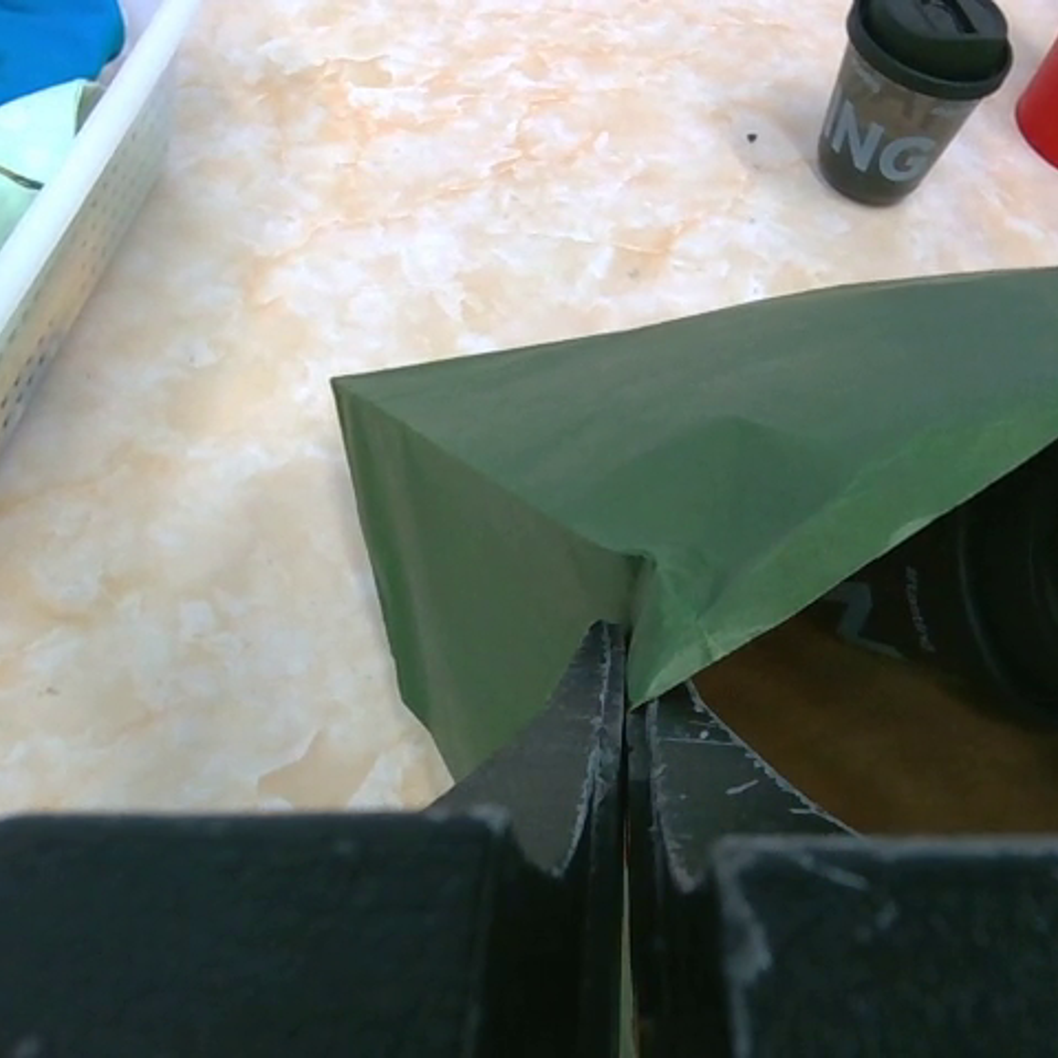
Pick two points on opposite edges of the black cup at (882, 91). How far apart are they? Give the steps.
Actual span ~ 7.2 cm
Edge pixels: (835, 80), (968, 112)
Span in pixels = sqrt((968 - 835)**2 + (112 - 80)**2) = 137 px
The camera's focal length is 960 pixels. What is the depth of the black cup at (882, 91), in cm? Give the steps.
Depth = focal length * actual span / span in pixels = 960 * 7.2 / 137 = 50.5 cm
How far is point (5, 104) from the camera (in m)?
0.344
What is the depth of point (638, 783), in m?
0.092
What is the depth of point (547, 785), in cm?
8.7
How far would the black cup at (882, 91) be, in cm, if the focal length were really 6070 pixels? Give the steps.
Depth = focal length * actual span / span in pixels = 6070 * 7.2 / 137 = 319.0 cm
